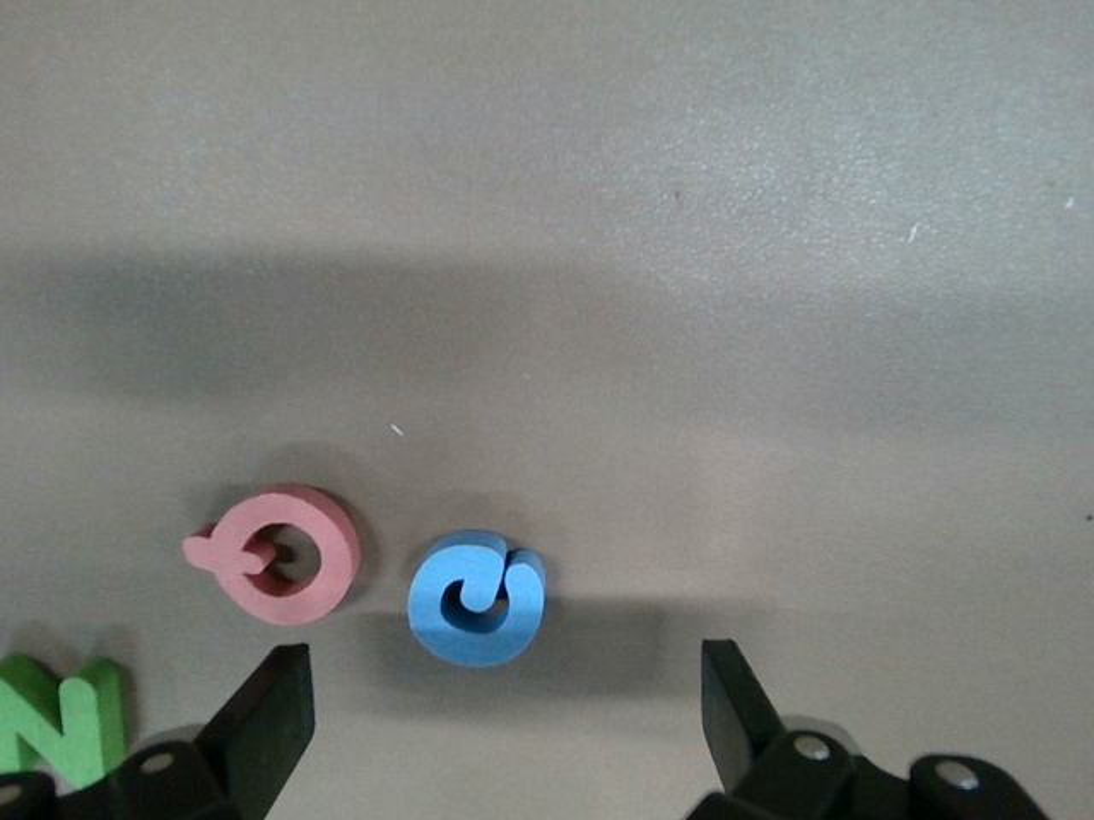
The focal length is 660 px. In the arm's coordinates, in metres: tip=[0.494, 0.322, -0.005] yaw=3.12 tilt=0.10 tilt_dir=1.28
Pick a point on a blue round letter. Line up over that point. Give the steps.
Blue round letter: pixel (479, 600)
Where the gripper would land: (507, 653)
Gap right in the image ≈ -0.005 m
Gap up in the image ≈ 0.020 m
Image right, in the arm's axes = (cos(yaw), sin(yaw)) = (cos(3.12), sin(3.12)) = (-1.000, 0.022)
Image up, in the arm's axes = (-sin(yaw), cos(yaw)) = (-0.022, -1.000)
Move = gap right × image right + gap up × image up = -0.005 × (-1.000, 0.022) + 0.020 × (-0.022, -1.000) = (0.005, -0.020) m
Goal = tip + move = (0.494, 0.322) + (0.005, -0.020) = (0.499, 0.302) m
Length of the move = √(0.005² + (-0.020)²) = 0.021 m
Lined up before the move (within 0.02 m)? 0.021 ≥ 0.02, so no
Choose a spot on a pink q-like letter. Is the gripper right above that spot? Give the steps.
Pink q-like letter: pixel (279, 552)
Where the gripper would land: (507, 653)
Gap right in the image ≈ -0.054 m
Gap up in the image ≈ 0.028 m
Image right, in the arm's axes = (cos(yaw), sin(yaw)) = (cos(3.12), sin(3.12)) = (-1.000, 0.022)
Image up, in the arm's axes = (-sin(yaw), cos(yaw)) = (-0.022, -1.000)
Move = gap right × image right + gap up × image up = -0.054 × (-1.000, 0.022) + 0.028 × (-0.022, -1.000) = (0.053, -0.029) m
Goal = tip + move = (0.494, 0.322) + (0.053, -0.029) = (0.547, 0.293) m
Length of the move = √(0.053² + (-0.029)²) = 0.060 m
Lined up (within 0.02 m)? 0.060 ≥ 0.02, so no
